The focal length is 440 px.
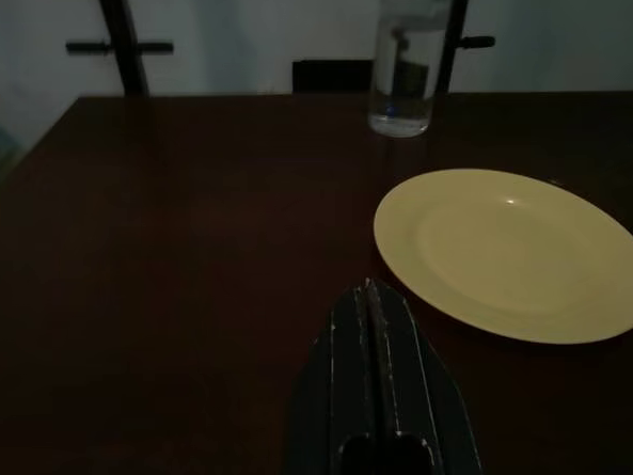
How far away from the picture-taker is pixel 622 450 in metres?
0.212

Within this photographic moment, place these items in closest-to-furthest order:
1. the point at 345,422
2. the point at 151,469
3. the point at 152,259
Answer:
the point at 345,422, the point at 151,469, the point at 152,259

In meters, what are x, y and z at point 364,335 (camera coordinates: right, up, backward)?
(0.009, -0.019, -0.084)

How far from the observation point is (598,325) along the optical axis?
0.269 metres

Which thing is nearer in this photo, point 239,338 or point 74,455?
point 74,455

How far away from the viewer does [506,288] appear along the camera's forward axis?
30.0cm

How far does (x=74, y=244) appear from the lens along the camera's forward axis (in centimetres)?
33.4

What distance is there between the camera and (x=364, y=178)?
42.3 cm

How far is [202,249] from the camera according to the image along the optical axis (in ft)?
1.096

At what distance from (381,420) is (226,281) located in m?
0.249

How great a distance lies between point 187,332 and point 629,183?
1.449ft

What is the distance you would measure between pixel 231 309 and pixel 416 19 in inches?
12.94

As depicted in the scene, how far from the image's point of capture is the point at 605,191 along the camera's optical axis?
0.413 metres

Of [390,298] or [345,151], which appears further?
[345,151]

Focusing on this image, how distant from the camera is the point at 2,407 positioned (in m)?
0.229

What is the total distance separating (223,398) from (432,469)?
19.4cm

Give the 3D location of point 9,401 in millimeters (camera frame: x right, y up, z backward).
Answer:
(-162, -87, -231)

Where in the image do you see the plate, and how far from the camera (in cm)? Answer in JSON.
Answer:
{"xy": [517, 249], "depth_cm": 33.7}
